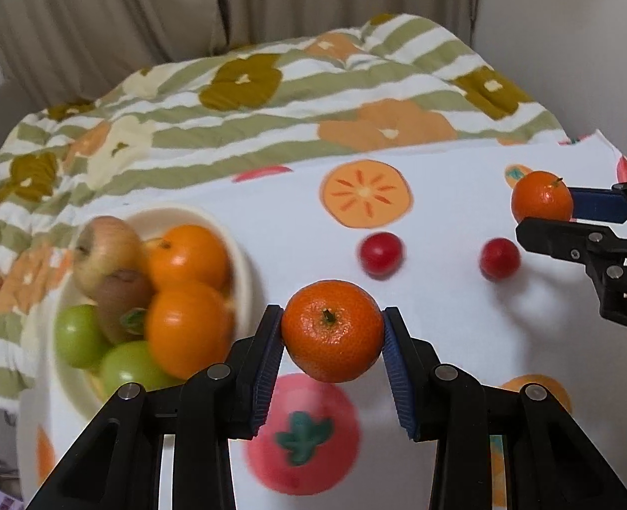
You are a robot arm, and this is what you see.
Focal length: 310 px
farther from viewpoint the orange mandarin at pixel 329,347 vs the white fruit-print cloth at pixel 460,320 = the white fruit-print cloth
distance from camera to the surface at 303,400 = 184 mm
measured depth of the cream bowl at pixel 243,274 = 200 mm
